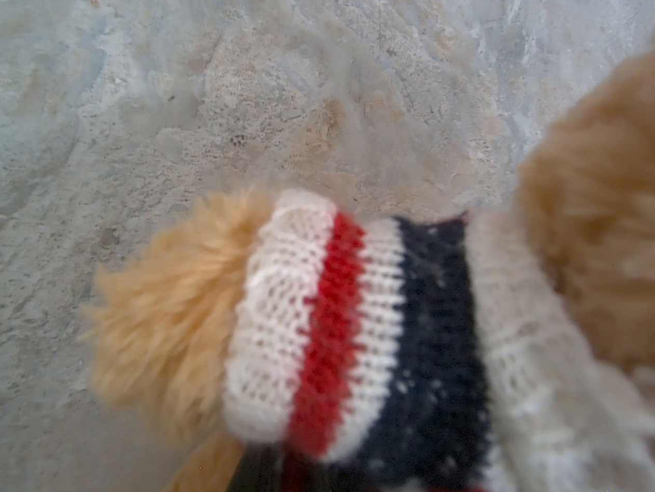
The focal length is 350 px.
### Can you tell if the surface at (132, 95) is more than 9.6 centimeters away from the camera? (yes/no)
Yes

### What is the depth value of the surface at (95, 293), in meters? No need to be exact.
The camera is 0.11 meters from the surface at (95, 293).

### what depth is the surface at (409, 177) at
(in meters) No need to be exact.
The camera is 0.17 meters from the surface at (409, 177).

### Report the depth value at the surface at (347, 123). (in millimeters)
The camera is 162 millimeters from the surface at (347, 123).

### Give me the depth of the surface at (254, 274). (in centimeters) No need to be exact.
I'd say 6 centimeters.

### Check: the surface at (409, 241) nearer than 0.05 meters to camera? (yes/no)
No

